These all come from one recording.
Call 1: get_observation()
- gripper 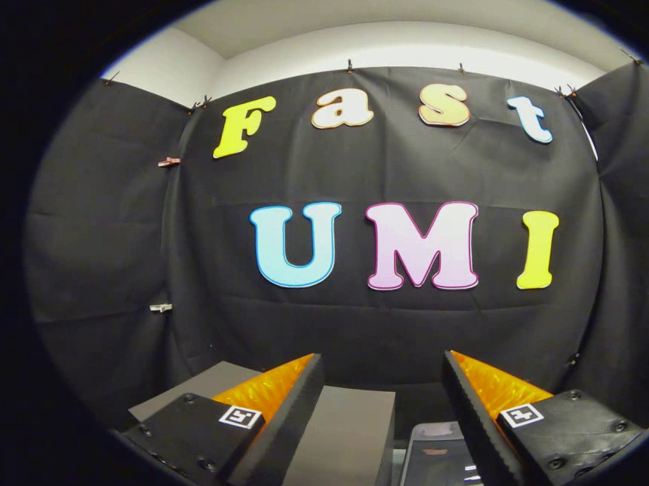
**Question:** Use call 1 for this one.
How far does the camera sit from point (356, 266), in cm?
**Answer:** approx. 63.4 cm

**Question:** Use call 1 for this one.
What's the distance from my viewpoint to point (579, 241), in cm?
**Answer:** approx. 43.9 cm

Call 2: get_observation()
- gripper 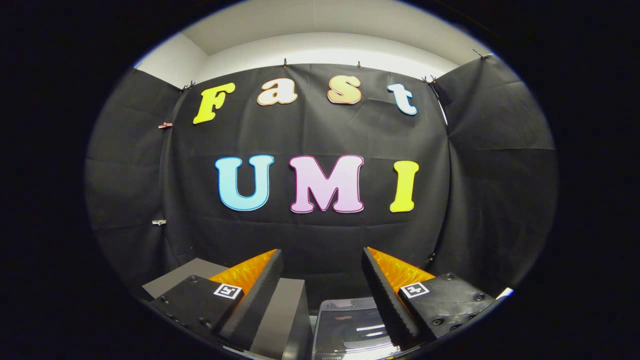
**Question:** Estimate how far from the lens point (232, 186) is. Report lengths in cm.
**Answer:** approx. 71.6 cm

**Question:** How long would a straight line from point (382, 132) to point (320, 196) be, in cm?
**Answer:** approx. 49.2 cm

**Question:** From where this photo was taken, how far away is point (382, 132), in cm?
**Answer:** approx. 76.3 cm

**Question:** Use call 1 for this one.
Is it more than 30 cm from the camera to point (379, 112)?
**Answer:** yes

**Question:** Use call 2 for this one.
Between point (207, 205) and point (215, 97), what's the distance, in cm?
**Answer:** approx. 77.0 cm

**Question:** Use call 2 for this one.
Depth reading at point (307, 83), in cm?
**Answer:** approx. 72.4 cm

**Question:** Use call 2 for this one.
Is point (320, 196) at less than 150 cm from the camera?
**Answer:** yes

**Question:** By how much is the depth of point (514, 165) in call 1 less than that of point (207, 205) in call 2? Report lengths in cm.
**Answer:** 18.7 cm

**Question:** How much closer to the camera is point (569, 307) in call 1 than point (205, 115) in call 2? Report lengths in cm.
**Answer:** 25.7 cm

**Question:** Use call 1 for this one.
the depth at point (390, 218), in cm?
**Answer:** approx. 61.4 cm

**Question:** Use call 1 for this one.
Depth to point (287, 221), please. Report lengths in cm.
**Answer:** approx. 69.4 cm

